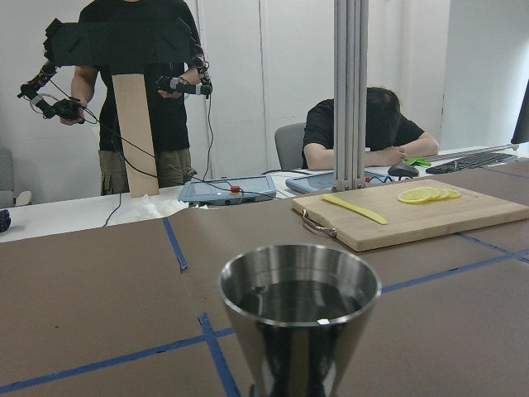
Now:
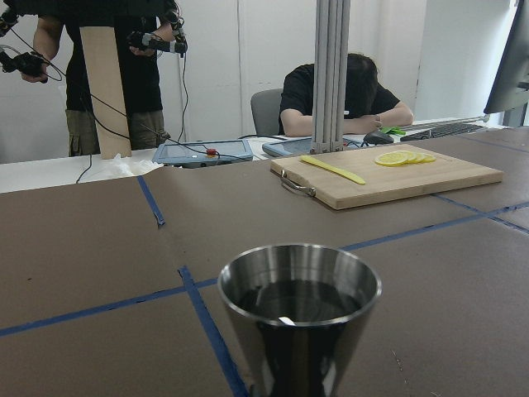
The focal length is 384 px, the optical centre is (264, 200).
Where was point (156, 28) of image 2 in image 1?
[184, 72]
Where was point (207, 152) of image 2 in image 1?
[231, 189]
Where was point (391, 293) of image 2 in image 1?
[413, 344]
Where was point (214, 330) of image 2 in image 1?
[232, 383]
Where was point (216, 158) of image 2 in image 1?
[240, 195]
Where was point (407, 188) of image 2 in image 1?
[430, 228]
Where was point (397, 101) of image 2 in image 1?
[422, 132]
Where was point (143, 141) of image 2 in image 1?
[170, 179]
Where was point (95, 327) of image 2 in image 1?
[116, 378]
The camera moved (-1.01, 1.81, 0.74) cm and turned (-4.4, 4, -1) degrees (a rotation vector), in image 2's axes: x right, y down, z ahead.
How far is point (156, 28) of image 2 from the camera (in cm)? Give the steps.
Match in image 1: (184, 72)
Lens distortion: small
Corrected for the turn = (184, 72) rotated by (4.4, -4, 1) degrees = (155, 34)
Shift in y = 34 - 28 = 6 px, too small to triangulate
Depth ~ 135.3 cm
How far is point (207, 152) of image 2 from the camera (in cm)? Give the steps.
Match in image 1: (231, 189)
Lens distortion: small
Corrected for the turn = (231, 189) rotated by (4.4, -4, 1) degrees = (204, 158)
Shift in y = 158 - 152 = 6 px, too small to triangulate
Depth ~ 111.7 cm
